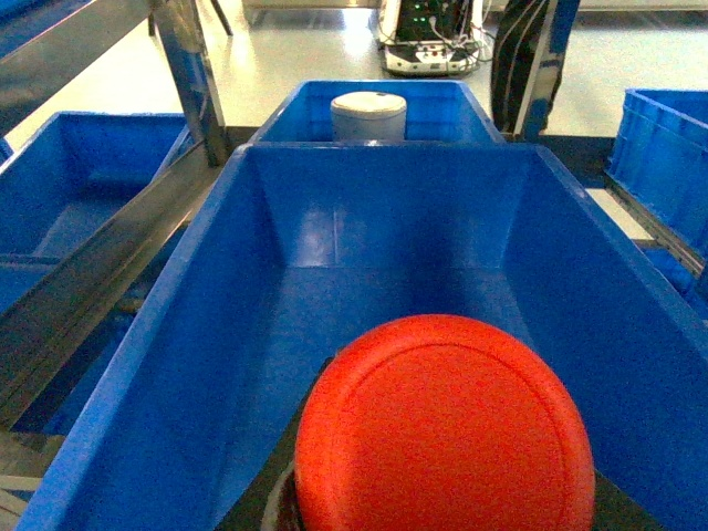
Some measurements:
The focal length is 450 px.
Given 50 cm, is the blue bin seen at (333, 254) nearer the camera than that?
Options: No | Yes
No
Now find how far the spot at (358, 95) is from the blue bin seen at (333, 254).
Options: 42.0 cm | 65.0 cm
42.0 cm
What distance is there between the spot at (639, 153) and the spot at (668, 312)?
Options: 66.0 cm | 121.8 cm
66.0 cm
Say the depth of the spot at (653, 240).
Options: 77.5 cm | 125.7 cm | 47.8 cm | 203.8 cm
77.5 cm
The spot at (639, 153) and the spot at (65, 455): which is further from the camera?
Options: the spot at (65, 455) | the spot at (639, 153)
the spot at (639, 153)
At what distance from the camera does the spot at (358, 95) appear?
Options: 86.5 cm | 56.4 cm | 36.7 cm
86.5 cm
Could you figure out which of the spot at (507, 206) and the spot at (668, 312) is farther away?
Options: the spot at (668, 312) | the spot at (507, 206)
the spot at (507, 206)
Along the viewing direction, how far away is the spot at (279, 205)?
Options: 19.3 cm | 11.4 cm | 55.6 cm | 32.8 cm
55.6 cm
